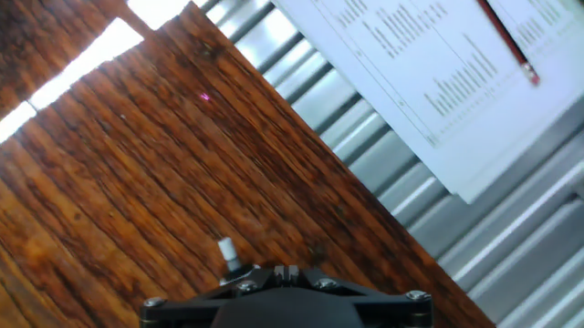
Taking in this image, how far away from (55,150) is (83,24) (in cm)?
12.3

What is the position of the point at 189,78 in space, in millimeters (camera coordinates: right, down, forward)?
(-99, -77, 389)

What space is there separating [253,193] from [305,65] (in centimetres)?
13.0

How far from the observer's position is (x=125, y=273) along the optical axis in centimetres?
38.4

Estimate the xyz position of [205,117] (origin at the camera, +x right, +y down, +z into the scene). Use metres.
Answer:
(-0.084, -0.040, 0.387)

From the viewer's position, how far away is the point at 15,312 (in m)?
0.385

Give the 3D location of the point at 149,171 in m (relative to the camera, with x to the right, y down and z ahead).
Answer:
(-0.136, 0.011, 0.387)

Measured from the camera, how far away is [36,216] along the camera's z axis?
1.275 feet

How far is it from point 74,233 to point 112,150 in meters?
0.085

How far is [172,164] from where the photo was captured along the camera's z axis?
0.387 metres

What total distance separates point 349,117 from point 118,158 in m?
0.220

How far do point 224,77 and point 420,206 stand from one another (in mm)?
218

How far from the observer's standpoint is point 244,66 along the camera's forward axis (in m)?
0.388

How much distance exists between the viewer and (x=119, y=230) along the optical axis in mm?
386

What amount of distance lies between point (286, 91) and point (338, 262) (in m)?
0.166

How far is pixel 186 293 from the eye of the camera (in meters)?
0.382

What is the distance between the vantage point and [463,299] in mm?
375

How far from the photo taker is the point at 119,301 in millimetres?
383
